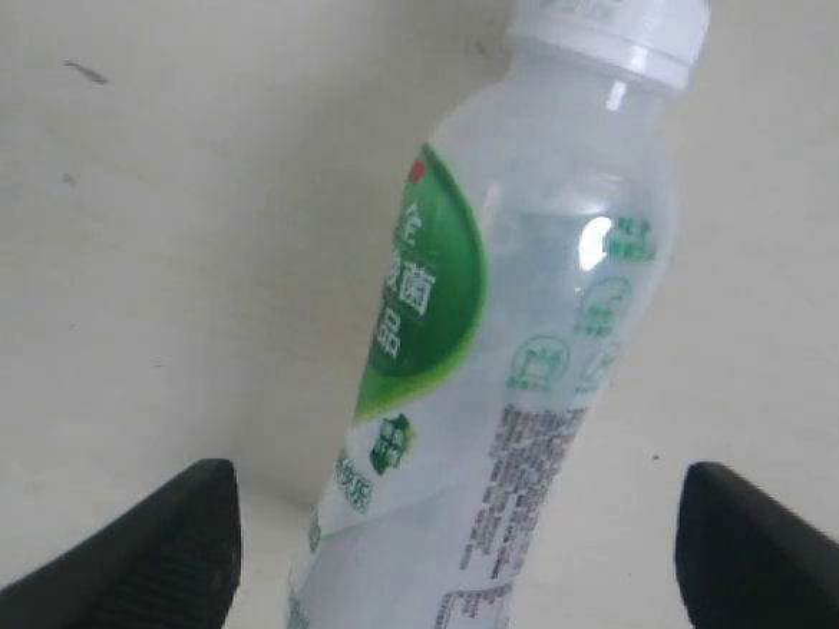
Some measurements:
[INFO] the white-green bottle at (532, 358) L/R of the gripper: right
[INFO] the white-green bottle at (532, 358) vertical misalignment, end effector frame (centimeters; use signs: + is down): -1.4
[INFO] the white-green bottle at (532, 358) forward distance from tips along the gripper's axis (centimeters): 3.3
